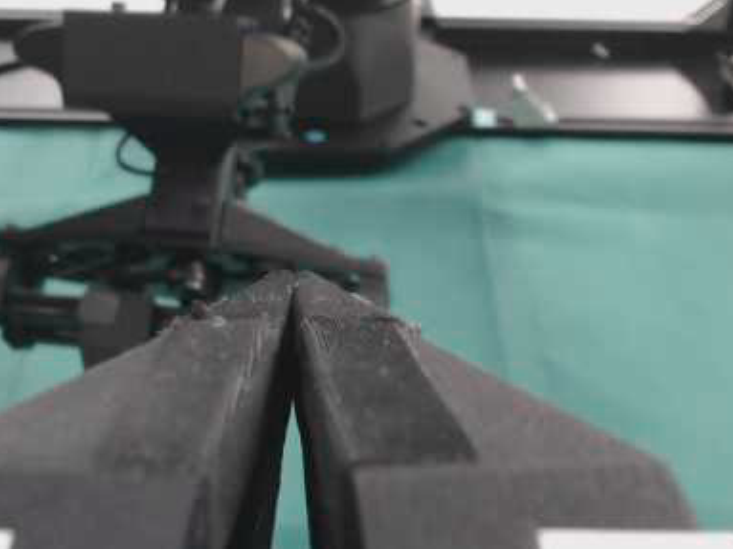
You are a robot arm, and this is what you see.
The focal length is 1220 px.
[request] Along the viewing direction, how far away is the spot at pixel column 720, row 46? Tell me briefly.
[reply] Roughly 0.808 metres.
[request] Depth check: which is nearer the camera, the spot at pixel column 309, row 180 or the spot at pixel column 50, row 297? Answer in a sentence.
[reply] The spot at pixel column 50, row 297 sits closer.
[request] Estimate, in the real 3D scene, the distance from the spot at pixel column 50, row 297 to the spot at pixel column 309, row 180. Answer in a sentence.
[reply] My estimate is 0.276 metres.
